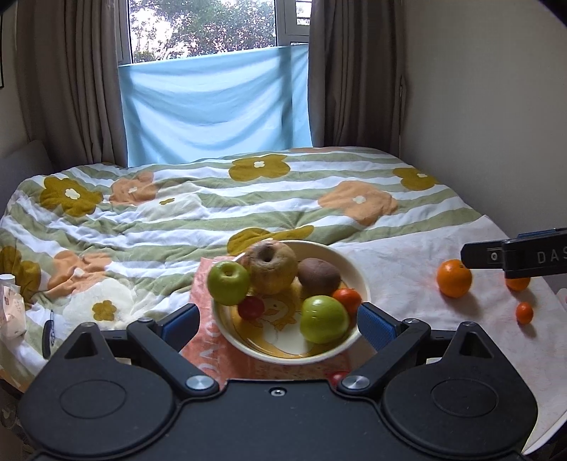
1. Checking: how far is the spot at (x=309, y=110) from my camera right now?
54.6 inches
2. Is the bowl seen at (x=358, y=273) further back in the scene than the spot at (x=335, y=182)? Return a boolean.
false
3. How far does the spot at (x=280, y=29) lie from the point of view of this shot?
44.8 inches
